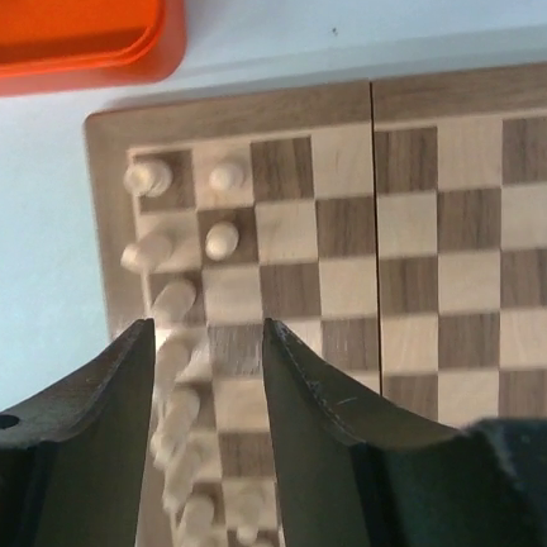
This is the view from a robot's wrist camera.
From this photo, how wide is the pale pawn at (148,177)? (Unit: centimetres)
1.7 centimetres
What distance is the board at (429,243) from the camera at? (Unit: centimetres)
24.2 centimetres
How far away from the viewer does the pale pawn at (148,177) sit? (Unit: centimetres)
22.4 centimetres
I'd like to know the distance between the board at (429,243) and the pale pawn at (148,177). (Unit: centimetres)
13.9 centimetres
